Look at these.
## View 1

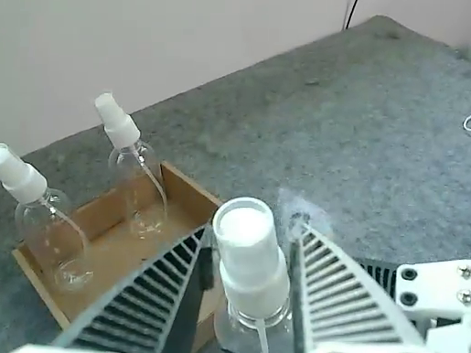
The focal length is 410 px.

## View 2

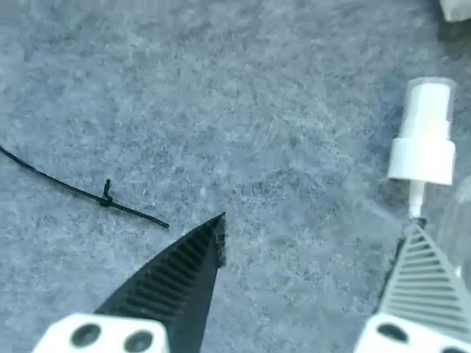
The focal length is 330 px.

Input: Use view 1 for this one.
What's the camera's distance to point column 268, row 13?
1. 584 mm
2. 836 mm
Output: 1. 584 mm
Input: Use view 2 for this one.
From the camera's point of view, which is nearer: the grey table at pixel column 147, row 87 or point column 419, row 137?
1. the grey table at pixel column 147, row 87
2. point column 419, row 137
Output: 2. point column 419, row 137
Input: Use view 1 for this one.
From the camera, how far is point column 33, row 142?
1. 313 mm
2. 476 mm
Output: 2. 476 mm
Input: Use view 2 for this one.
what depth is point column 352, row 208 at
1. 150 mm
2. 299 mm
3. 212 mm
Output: 1. 150 mm
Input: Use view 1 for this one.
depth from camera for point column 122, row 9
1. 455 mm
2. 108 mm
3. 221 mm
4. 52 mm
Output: 1. 455 mm
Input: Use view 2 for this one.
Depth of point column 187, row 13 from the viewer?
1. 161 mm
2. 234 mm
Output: 1. 161 mm
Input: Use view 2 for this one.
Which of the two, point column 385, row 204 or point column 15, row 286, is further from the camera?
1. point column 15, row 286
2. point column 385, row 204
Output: 1. point column 15, row 286
